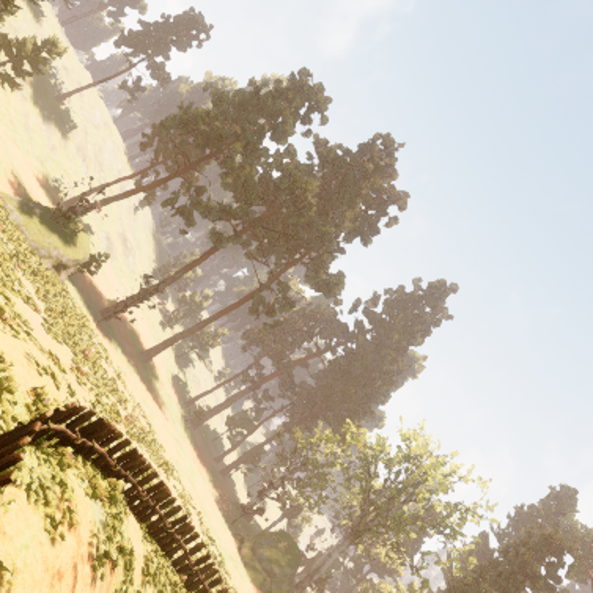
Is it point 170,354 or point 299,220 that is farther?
point 170,354

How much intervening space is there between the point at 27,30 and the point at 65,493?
75054 millimetres

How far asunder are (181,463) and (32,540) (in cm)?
3549

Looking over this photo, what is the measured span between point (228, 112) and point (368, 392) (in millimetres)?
40468

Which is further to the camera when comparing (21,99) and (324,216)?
(21,99)

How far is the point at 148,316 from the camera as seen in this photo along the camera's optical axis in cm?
7292

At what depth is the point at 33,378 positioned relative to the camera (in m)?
11.8

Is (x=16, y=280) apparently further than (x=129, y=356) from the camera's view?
No

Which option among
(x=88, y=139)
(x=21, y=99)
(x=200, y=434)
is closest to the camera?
(x=21, y=99)

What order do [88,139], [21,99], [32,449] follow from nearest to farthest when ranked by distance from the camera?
[32,449] < [21,99] < [88,139]

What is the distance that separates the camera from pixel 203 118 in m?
44.7

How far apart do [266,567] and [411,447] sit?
19472 mm

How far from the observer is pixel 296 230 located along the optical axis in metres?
53.9

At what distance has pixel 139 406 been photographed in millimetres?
37831

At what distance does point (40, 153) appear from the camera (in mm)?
58201

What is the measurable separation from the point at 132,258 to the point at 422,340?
45.6 metres

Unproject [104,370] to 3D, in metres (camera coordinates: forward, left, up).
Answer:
(32.84, 12.59, -4.83)

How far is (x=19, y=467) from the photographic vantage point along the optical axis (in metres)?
8.65

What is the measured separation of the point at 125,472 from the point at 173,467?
974 inches

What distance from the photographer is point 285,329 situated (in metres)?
72.2

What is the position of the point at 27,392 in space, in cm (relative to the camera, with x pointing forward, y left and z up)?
(1090, 587, -209)

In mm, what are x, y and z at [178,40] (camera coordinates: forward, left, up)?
(69878, 16561, 35968)

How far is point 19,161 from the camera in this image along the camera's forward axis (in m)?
49.5
